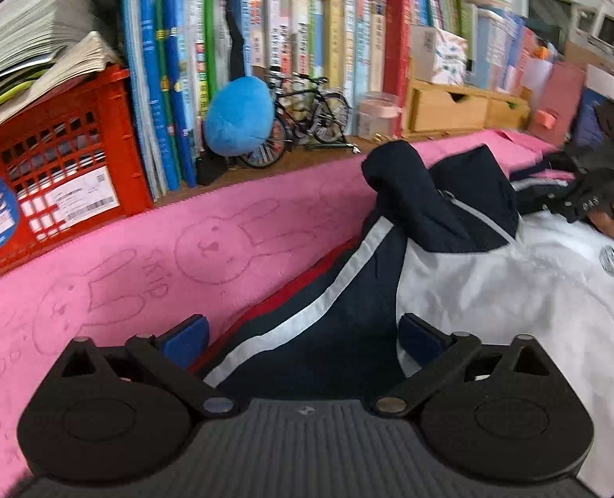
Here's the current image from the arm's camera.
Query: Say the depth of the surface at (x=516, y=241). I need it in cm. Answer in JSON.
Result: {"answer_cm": 18.3}
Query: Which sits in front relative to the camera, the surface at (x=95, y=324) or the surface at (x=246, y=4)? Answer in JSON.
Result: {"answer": "surface at (x=95, y=324)"}
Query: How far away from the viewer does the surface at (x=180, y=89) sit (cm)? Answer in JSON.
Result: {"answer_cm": 23.3}
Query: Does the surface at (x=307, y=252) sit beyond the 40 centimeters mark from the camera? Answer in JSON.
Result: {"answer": false}
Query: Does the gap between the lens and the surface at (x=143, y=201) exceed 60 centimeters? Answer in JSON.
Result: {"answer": false}
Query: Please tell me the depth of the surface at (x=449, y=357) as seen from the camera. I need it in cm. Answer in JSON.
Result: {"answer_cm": 7.8}
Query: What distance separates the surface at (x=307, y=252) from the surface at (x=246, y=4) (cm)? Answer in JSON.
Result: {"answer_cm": 27.4}
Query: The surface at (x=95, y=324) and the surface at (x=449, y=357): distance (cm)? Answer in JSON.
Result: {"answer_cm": 17.9}
